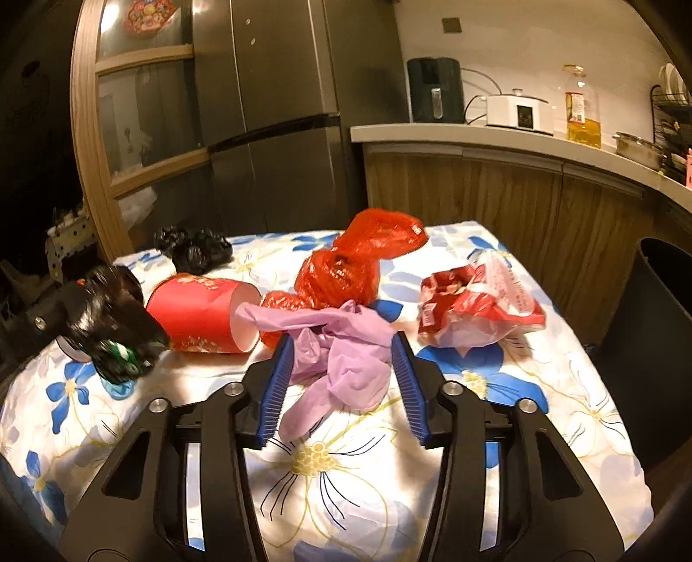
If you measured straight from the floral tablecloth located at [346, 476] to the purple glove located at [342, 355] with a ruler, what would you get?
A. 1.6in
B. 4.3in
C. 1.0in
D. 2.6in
D
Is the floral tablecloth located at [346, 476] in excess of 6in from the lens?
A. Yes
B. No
B
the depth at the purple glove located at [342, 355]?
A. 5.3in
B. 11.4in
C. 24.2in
A
